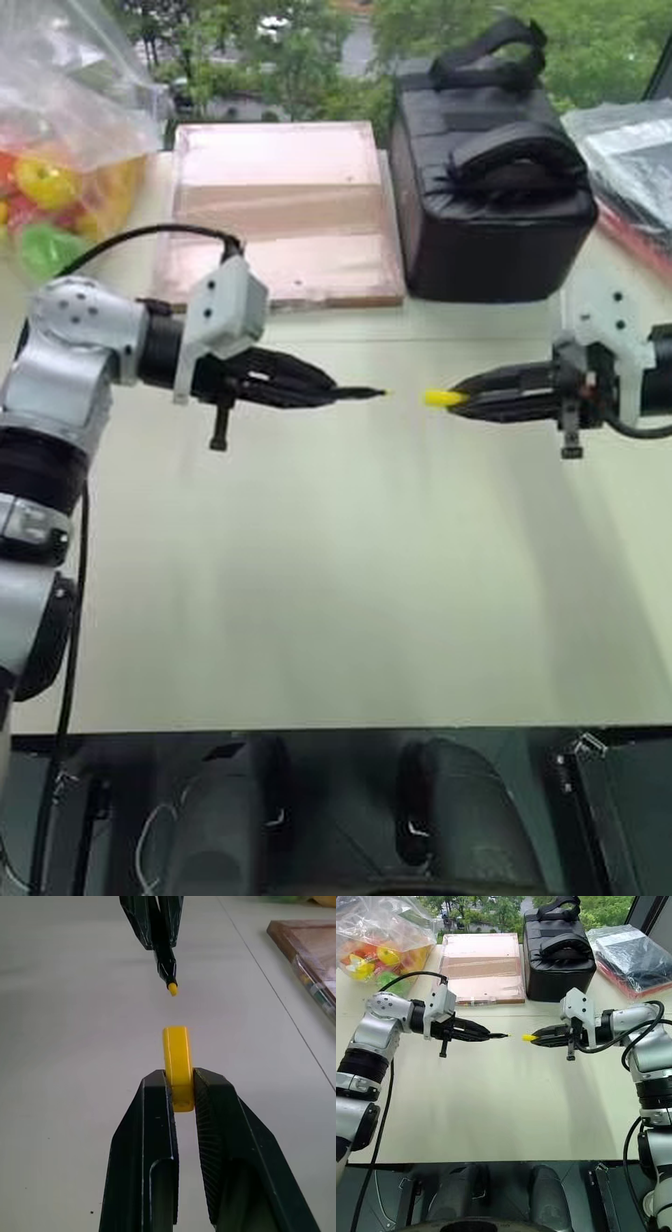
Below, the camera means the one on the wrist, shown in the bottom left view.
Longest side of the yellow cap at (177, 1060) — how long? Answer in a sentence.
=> The length of the yellow cap at (177, 1060) is about 32 mm.
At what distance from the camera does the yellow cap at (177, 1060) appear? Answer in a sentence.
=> The z-distance from the camera to the yellow cap at (177, 1060) is 98 mm.
